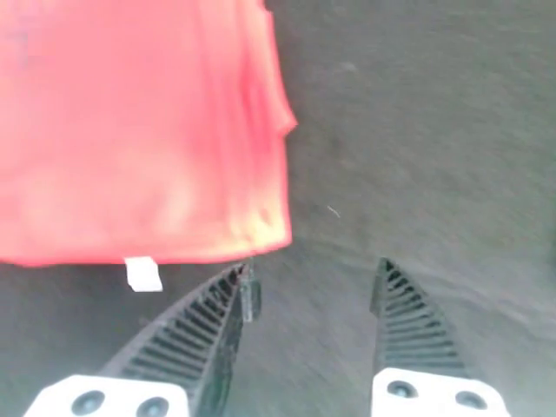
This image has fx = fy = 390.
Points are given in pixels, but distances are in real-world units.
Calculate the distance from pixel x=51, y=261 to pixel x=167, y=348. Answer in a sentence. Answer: Pixel x=51, y=261 and pixel x=167, y=348 are 15.3 centimeters apart.
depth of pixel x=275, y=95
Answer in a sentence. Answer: The z-distance from the camera to pixel x=275, y=95 is 19.5 centimeters.
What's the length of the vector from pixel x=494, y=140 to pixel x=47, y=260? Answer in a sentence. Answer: Between pixel x=494, y=140 and pixel x=47, y=260, the distance is 23.5 centimeters.
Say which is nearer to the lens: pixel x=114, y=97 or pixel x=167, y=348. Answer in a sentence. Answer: Measured from the camera, the closer of pixel x=114, y=97 and pixel x=167, y=348 is pixel x=167, y=348.
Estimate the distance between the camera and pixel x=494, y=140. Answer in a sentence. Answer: The camera is separated from pixel x=494, y=140 by 19.4 centimeters.
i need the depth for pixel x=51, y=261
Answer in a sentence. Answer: Pixel x=51, y=261 has a depth from the camera of 20.5 centimeters.
